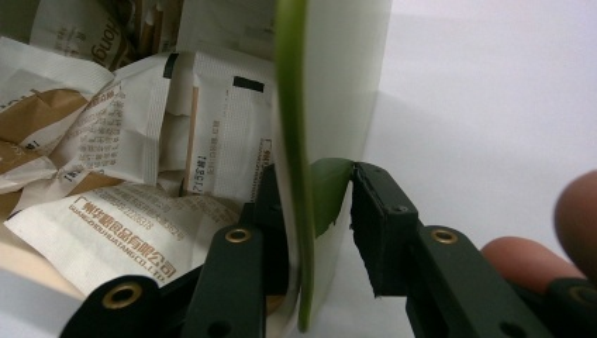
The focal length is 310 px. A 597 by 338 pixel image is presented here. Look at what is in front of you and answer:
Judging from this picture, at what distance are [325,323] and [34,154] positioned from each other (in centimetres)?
11.8

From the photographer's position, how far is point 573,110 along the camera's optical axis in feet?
0.550

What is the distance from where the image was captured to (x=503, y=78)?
0.186 metres

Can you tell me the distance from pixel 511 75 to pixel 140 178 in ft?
0.694

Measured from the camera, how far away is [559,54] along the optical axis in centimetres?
19.3

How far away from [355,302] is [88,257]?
9.8 cm

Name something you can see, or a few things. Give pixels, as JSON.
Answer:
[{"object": "green box", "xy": [296, 106]}]

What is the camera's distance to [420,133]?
0.170m

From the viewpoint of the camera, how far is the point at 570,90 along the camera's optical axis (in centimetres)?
17.6

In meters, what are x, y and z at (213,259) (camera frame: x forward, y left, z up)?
(0.060, 0.017, -0.018)

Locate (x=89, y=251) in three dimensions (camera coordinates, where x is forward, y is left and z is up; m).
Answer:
(0.068, 0.047, -0.019)

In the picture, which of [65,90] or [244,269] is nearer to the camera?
[244,269]

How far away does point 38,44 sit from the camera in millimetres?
113

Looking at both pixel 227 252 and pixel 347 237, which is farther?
pixel 347 237

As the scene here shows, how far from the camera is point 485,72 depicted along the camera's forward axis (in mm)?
190

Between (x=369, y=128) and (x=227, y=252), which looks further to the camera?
(x=369, y=128)

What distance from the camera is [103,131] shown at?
9.1 cm
